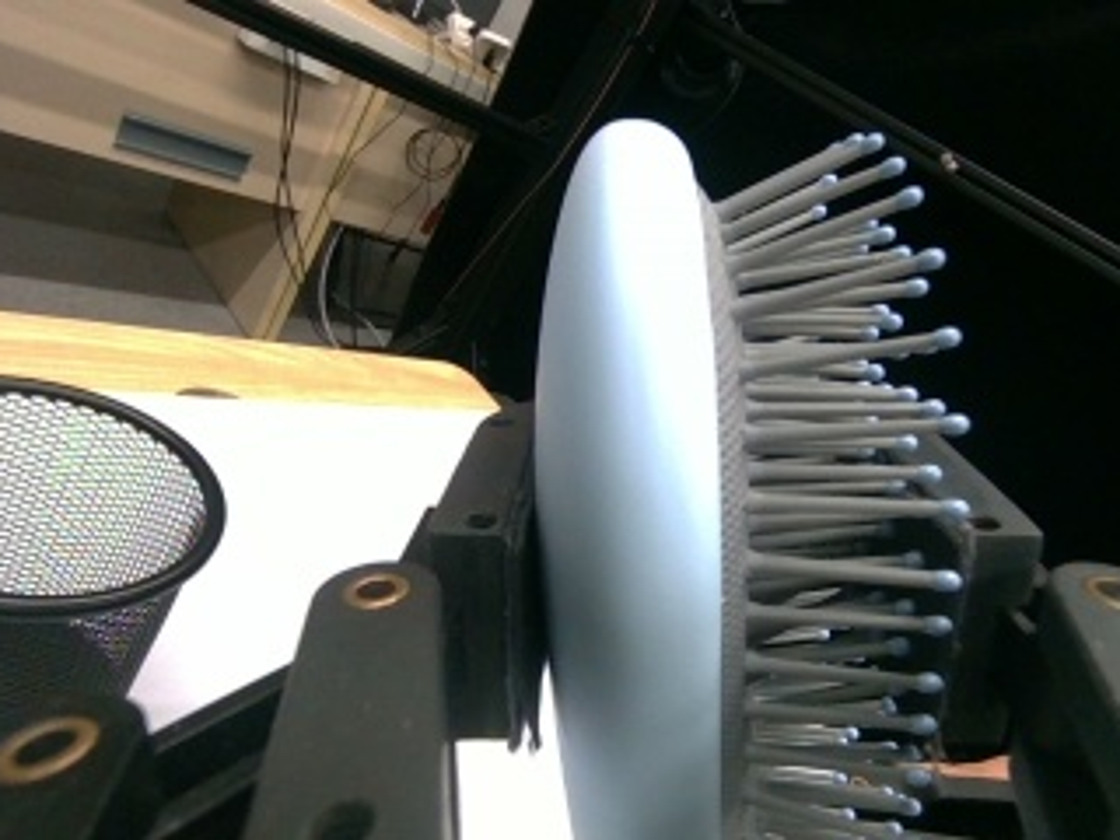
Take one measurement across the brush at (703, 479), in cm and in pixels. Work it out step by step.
Real size ~ 4.5 cm
Endpoints: (537, 479), (939, 479)
Apparent size = 939 - 537 = 402 px
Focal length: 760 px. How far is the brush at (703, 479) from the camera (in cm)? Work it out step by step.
Distance from the camera = focal length * real size / apparent size = 760 * 4.5 / 402 = 8.5 cm
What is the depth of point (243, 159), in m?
1.386
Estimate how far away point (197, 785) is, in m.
0.065
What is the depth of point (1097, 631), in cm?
6.6
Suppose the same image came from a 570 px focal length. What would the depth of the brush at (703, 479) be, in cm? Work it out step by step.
Distance from the camera = focal length * real size / apparent size = 570 * 4.5 / 402 = 6.4 cm
